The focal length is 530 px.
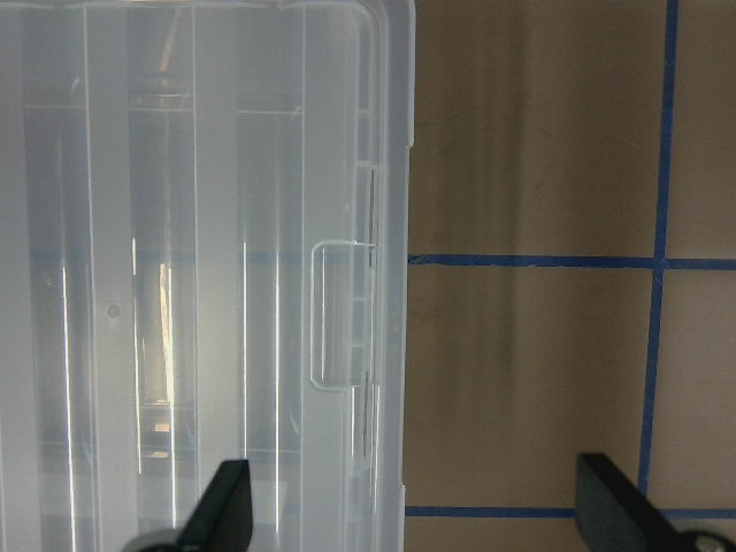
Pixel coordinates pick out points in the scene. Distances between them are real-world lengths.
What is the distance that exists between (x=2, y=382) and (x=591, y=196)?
497 millimetres

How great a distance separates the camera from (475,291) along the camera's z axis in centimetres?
48.8

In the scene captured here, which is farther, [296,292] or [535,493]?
[535,493]

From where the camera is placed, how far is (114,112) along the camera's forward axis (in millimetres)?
385

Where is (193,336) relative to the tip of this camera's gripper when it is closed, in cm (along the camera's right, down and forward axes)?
(-14.6, -1.2, 24.8)

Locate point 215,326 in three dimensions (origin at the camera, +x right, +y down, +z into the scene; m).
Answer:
(-0.117, 0.038, 0.406)

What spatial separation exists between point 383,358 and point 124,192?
23.8 cm

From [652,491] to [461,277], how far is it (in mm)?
276

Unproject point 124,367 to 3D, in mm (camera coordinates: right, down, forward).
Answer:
(-191, 71, 416)

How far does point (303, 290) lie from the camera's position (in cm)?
39.6

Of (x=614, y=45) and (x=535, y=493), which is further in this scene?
(x=535, y=493)

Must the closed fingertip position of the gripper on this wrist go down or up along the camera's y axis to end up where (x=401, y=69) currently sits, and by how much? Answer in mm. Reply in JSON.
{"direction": "up", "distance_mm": 170}

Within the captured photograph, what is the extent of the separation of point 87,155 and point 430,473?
1.302ft

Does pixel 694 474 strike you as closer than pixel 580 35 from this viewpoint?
No

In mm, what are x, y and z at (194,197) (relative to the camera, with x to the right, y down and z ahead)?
(-130, -59, 397)

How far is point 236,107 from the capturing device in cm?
39.3

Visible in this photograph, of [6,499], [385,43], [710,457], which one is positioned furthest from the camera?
[710,457]

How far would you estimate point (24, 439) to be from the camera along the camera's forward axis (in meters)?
0.40

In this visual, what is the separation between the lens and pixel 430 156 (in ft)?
1.56

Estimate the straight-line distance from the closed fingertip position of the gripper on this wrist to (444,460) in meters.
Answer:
0.37

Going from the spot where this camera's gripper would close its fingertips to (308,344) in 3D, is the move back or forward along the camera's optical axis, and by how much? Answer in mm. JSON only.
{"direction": "forward", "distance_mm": 233}

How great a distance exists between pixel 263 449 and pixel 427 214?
0.789 feet

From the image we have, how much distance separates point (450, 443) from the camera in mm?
502

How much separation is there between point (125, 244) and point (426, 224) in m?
0.25

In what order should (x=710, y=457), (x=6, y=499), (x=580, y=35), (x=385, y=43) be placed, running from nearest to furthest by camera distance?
(x=385, y=43)
(x=6, y=499)
(x=580, y=35)
(x=710, y=457)

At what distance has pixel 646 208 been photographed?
1.578 ft

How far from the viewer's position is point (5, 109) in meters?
0.38
